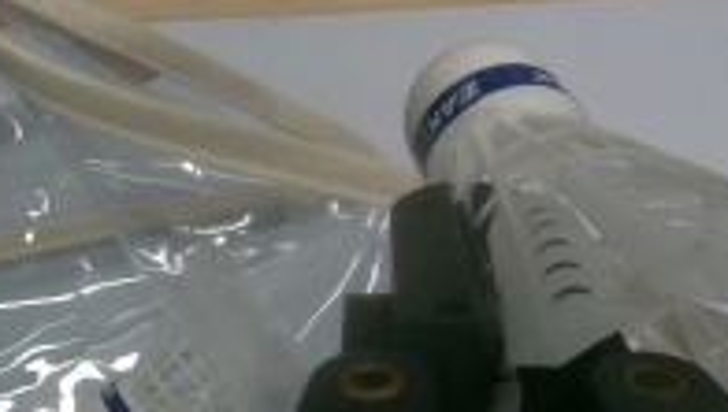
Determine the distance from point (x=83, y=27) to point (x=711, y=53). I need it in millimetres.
340 millimetres

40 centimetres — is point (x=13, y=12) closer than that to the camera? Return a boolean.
true

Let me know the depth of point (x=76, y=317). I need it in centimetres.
29.9 centimetres

